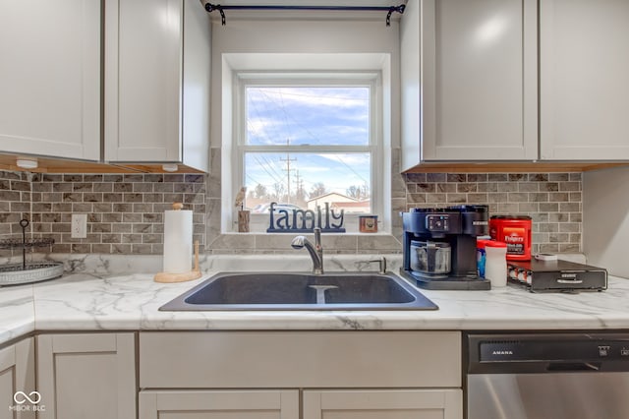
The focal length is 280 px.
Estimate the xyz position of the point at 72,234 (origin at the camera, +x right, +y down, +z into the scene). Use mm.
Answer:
(-1287, 133, 1513)

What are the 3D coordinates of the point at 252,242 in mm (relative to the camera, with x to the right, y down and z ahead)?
(-341, 180, 1555)

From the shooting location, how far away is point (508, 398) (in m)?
0.86

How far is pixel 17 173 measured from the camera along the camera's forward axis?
1445 millimetres

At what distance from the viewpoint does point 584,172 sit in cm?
151

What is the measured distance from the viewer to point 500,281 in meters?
1.18

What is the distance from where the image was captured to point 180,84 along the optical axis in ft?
3.95

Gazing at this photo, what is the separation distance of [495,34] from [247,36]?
120cm

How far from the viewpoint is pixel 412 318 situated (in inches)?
33.7

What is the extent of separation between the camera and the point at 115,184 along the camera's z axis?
60.1 inches

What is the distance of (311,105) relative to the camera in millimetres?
1792

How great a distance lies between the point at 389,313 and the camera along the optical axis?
0.88 metres

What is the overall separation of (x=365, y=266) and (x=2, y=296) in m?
1.48

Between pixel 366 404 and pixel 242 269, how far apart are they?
86cm

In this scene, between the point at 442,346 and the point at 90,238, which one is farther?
the point at 90,238

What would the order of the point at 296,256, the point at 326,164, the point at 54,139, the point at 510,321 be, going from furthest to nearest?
the point at 326,164, the point at 296,256, the point at 54,139, the point at 510,321

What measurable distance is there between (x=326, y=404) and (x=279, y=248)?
83 cm

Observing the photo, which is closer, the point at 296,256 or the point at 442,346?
the point at 442,346

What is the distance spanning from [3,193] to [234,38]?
138 cm

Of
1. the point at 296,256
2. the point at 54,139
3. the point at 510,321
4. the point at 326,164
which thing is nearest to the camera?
the point at 510,321

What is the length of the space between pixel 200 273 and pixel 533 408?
134 cm

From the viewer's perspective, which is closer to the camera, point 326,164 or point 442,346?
point 442,346

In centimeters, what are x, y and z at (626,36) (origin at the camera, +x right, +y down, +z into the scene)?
(134, -74, 122)
